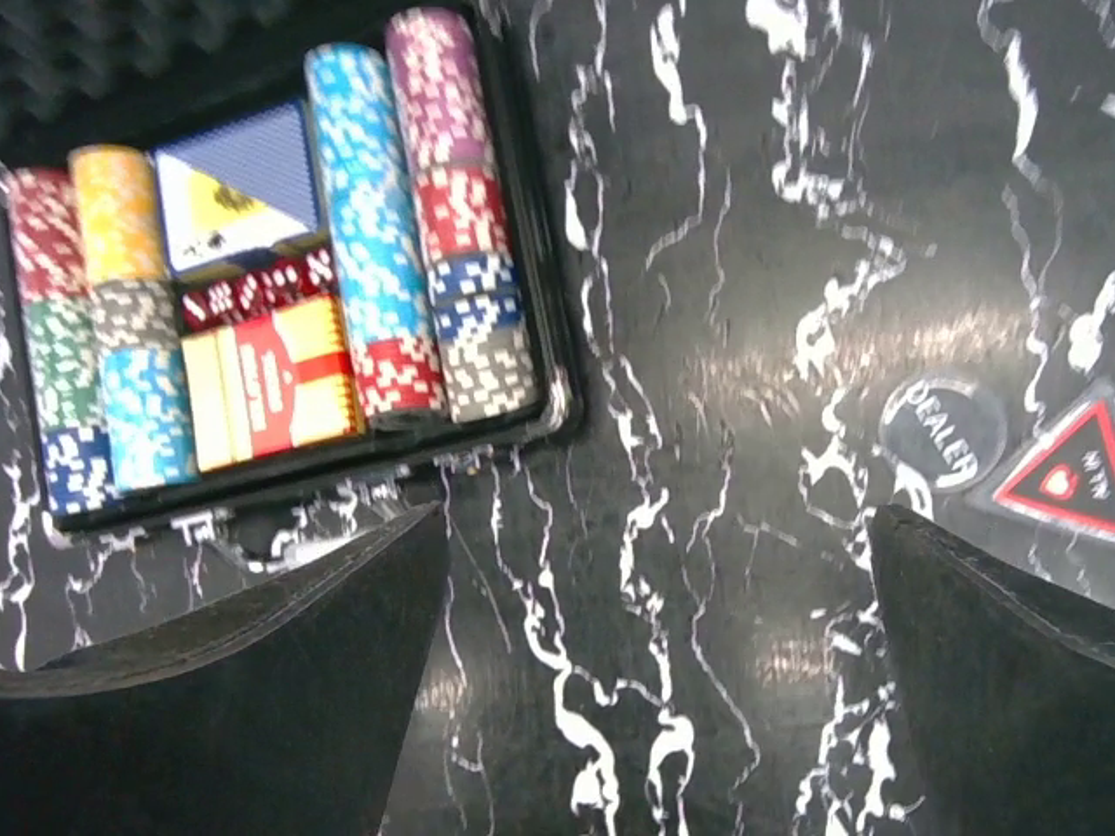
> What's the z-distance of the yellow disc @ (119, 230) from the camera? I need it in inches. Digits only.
14.5
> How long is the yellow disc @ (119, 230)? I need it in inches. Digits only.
2.7
